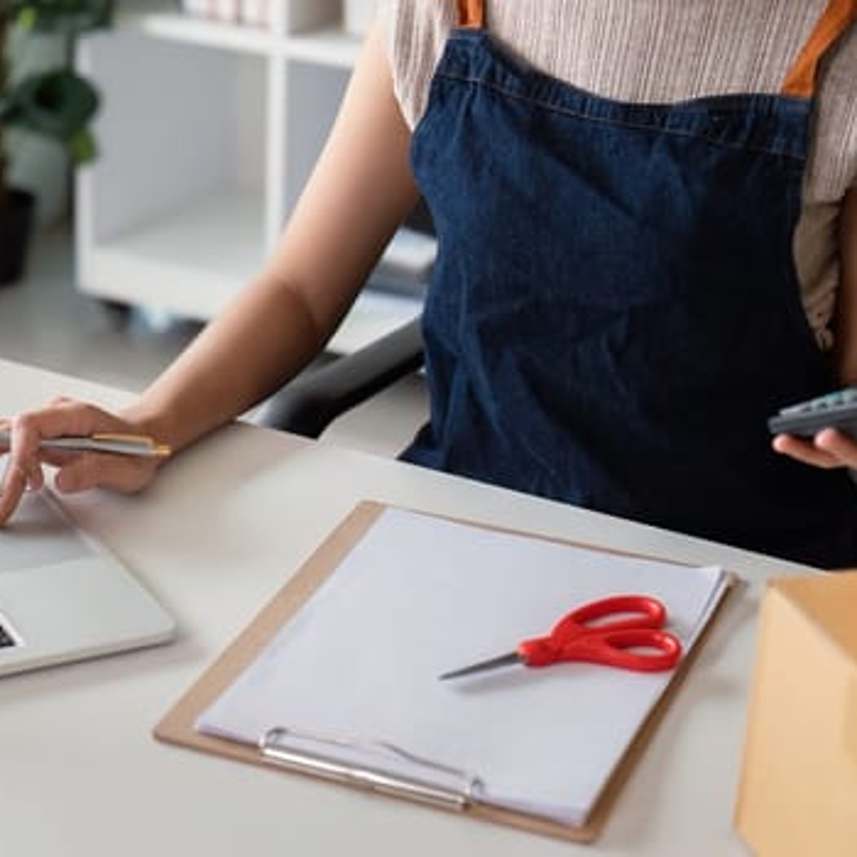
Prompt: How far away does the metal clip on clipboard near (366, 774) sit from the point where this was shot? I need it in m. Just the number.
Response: 1.58

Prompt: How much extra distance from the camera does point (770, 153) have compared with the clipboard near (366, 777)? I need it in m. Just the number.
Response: 0.28

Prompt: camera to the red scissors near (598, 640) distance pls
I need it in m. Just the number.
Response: 1.68

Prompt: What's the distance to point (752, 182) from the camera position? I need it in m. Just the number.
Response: 1.87

